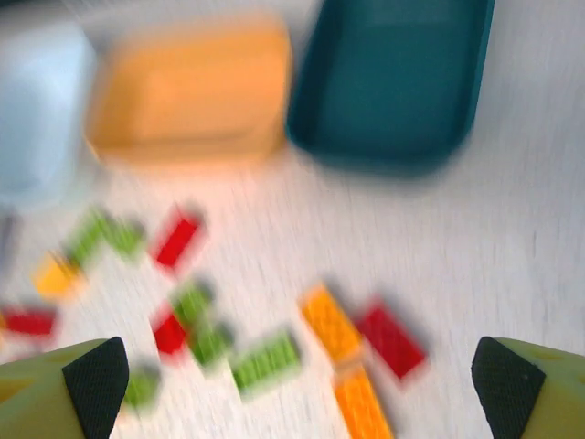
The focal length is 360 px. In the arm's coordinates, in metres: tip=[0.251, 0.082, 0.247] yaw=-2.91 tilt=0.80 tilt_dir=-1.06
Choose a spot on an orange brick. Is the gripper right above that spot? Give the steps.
Orange brick: pixel (332, 325)
Going straight down, the gripper lands at: (372, 340)
Gap right in the image ≈ -0.034 m
Gap up in the image ≈ 0.013 m
Image right, in the arm's axes = (cos(yaw), sin(yaw)) = (cos(-2.91), sin(-2.91)) = (-0.973, -0.230)
Image up, in the arm's axes = (-sin(yaw), cos(yaw)) = (0.230, -0.973)
Move = gap right × image right + gap up × image up = -0.034 × (-0.973, -0.230) + 0.013 × (0.230, -0.973) = (0.036, -0.005) m
Target = tip + move = (0.251, 0.082) + (0.036, -0.005) = (0.287, 0.077) m
Distance to move = √(0.036² + (-0.005)²) = 0.036 m
Lined up (within 0.02 m)? 0.036 ≥ 0.02, so no
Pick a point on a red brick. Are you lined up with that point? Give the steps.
Red brick: pixel (390, 340)
Going straight down, the gripper lands at: (372, 340)
Gap right in the image ≈ 0.014 m
Gap up in the image ≈ 0.000 m
Image right, in the arm's axes = (cos(yaw), sin(yaw)) = (cos(-2.91), sin(-2.91)) = (-0.973, -0.230)
Image up, in the arm's axes = (-sin(yaw), cos(yaw)) = (0.230, -0.973)
Move = gap right × image right + gap up × image up = 0.014 × (-0.973, -0.230) + 0.000 × (0.230, -0.973) = (-0.014, -0.003) m
Target = tip + move = (0.251, 0.082) + (-0.014, -0.003) = (0.237, 0.079) m
Distance to move = √((-0.014)² + (-0.003)²) = 0.014 m
Lined up (within 0.02 m)? 0.014 < 0.02, so yes
